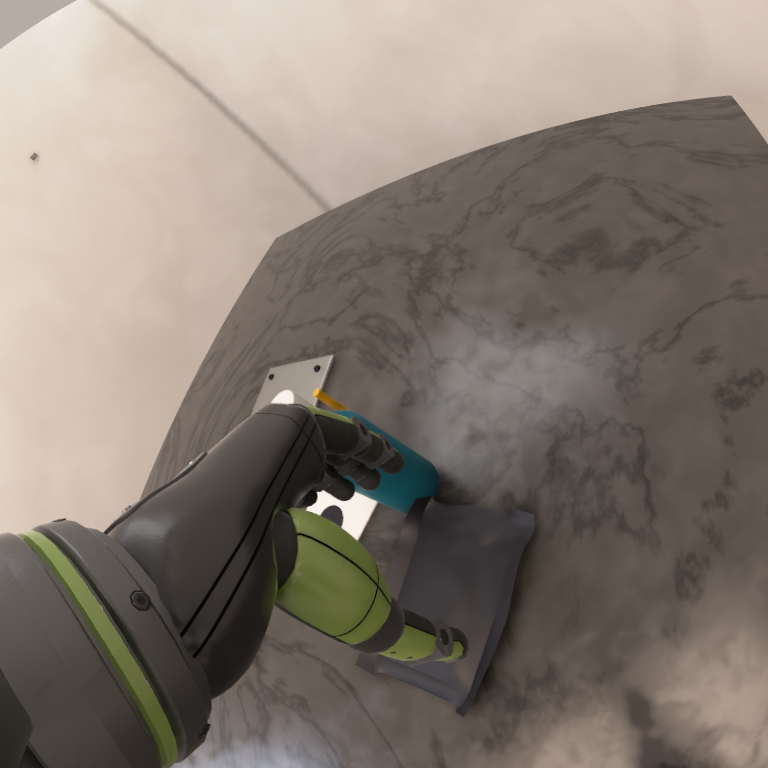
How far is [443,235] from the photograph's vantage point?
589mm

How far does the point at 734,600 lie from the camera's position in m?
0.160

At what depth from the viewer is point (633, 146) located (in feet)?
1.377

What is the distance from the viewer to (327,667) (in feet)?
1.082

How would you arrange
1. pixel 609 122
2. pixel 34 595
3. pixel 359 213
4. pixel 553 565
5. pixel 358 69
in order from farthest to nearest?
pixel 358 69
pixel 359 213
pixel 609 122
pixel 553 565
pixel 34 595

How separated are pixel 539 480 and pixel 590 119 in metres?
0.634

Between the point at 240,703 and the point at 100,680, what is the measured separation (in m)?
0.514

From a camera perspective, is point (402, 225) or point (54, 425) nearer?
point (402, 225)

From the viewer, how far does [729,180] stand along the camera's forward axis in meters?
0.294

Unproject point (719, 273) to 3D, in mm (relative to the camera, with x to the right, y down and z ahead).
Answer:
(332, -109, 273)

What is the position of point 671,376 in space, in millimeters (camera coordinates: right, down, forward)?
(249, -6, 273)

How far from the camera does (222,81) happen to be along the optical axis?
125.1 centimetres

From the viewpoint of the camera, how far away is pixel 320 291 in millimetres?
755

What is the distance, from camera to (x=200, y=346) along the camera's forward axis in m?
1.430

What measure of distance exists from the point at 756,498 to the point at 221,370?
980mm

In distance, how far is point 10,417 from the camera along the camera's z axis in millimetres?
873

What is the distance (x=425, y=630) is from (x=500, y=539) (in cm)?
20.8

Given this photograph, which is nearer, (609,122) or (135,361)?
(609,122)

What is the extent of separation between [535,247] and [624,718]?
1.645 ft

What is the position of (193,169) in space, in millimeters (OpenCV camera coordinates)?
(-810, -912, 1342)

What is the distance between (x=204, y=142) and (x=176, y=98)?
0.897 feet

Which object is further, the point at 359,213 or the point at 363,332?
the point at 359,213

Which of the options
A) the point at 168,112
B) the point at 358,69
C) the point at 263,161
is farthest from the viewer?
the point at 263,161
